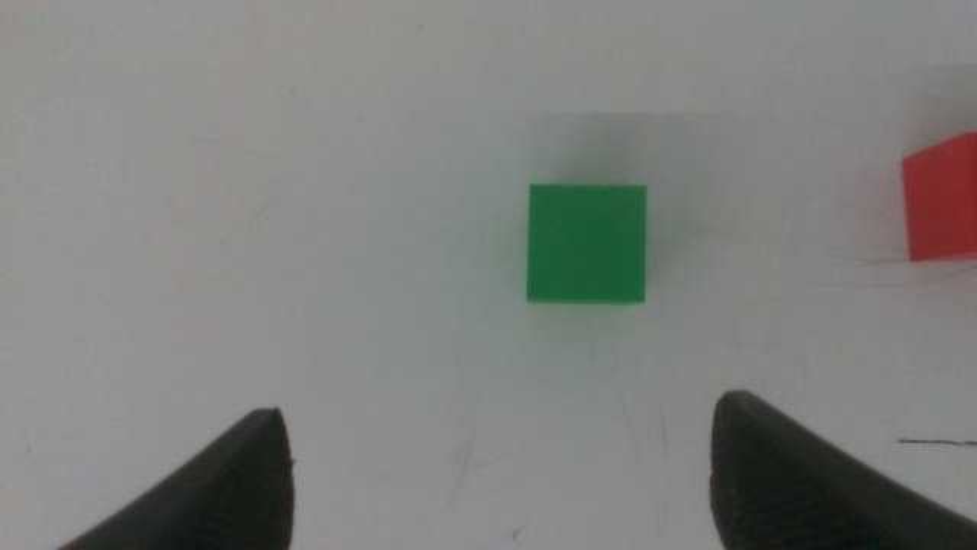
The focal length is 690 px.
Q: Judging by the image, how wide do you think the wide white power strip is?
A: This photo doesn't show any wide white power strip.
